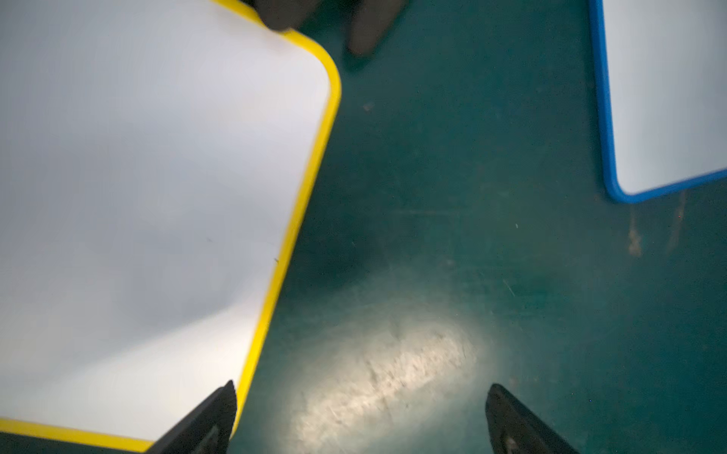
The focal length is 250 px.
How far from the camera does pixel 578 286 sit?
17.7cm

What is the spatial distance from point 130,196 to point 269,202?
0.064m

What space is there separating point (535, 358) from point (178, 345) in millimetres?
222

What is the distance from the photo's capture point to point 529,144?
162 mm

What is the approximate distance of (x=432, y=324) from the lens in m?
0.159

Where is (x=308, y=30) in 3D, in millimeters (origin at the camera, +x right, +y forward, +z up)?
(-27, 131, 101)

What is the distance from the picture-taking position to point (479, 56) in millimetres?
151

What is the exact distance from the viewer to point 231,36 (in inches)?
4.92

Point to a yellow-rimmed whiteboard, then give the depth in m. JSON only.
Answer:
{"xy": [150, 197], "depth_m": 0.124}

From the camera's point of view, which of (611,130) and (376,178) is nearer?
(376,178)

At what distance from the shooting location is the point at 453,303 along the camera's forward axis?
0.161 m

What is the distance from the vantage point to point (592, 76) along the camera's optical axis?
166 mm

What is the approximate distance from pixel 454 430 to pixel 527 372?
6.3 cm

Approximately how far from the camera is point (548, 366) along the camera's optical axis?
0.178 metres

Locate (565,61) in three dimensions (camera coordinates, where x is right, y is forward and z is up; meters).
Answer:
(0.131, 0.161, 0.105)

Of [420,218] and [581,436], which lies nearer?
[420,218]

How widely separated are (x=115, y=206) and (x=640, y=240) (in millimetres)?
327

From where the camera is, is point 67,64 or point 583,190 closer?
point 67,64
